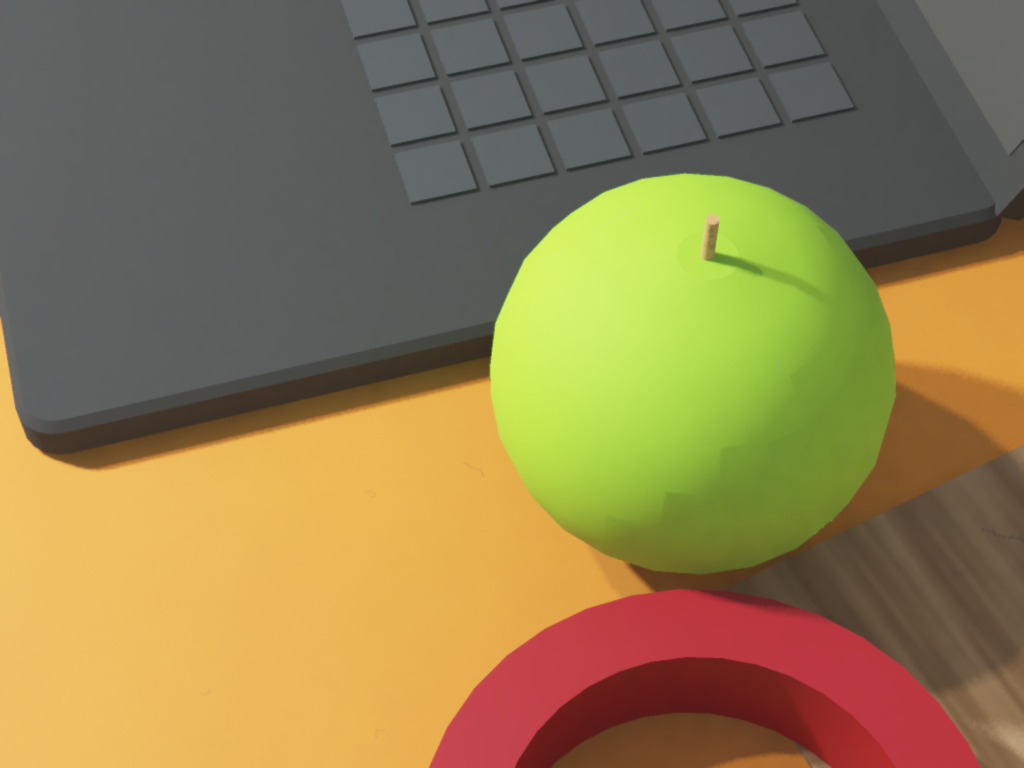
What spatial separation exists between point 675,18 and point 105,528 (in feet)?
0.629

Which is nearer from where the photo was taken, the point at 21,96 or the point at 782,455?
the point at 782,455

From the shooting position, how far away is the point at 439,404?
1.340ft

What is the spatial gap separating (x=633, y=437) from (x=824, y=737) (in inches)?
2.84

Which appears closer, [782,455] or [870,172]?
[782,455]

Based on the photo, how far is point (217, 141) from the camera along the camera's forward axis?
1.438 ft

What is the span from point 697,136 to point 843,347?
0.116m

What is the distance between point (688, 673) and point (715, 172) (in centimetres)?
13.5

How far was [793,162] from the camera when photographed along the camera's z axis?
0.435 metres

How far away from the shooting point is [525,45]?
0.456 metres

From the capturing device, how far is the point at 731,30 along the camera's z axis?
0.459 meters

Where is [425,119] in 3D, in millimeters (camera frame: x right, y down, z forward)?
(-21, -64, 441)

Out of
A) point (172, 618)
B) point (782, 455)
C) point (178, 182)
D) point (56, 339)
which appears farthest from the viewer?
point (178, 182)

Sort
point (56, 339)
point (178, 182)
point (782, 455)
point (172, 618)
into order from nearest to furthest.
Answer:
point (782, 455), point (172, 618), point (56, 339), point (178, 182)

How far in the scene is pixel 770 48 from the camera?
0.456 metres

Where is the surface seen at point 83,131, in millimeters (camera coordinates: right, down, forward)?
(-103, -61, 440)

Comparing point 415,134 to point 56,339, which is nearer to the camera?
point 56,339

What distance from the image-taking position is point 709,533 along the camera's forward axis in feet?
1.112

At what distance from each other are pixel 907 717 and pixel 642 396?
0.077 m

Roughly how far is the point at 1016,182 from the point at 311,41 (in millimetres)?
175

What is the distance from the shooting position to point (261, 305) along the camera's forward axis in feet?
1.343

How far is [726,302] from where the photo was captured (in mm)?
331

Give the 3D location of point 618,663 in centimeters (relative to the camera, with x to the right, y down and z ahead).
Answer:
(2.0, 5.2, 34.3)
